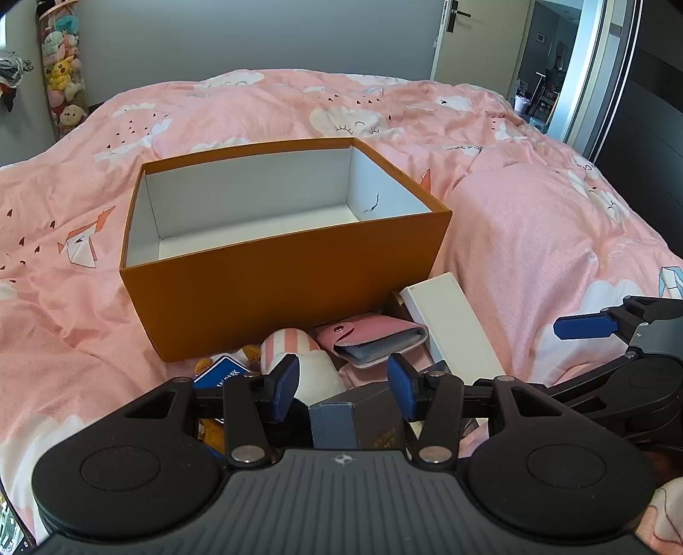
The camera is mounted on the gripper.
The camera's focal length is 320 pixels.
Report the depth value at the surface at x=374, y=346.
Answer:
25.8 cm.
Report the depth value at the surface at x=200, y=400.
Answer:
8.8 cm.
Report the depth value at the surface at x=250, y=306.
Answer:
26.4 cm.
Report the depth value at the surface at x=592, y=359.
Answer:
22.9 cm.
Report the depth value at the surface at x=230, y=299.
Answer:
24.8 cm.
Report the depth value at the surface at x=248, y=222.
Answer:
41.3 cm.
